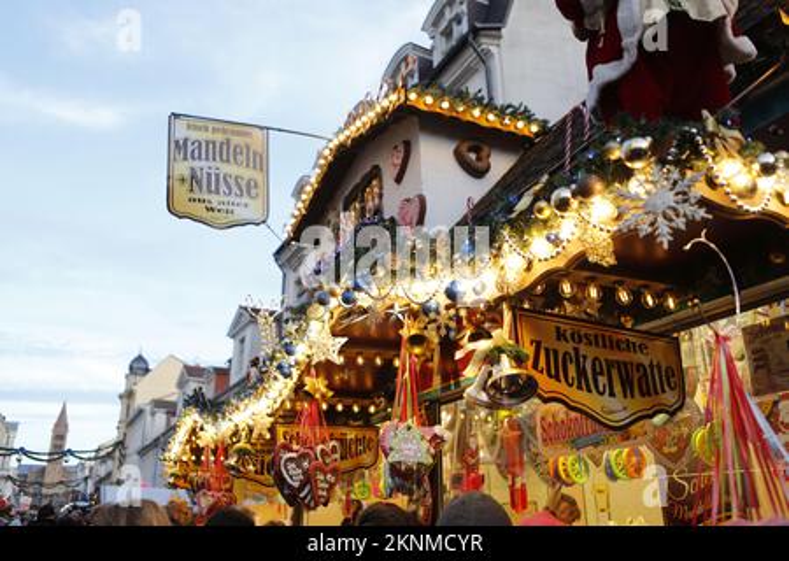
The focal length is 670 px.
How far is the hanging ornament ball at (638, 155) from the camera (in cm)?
375.7
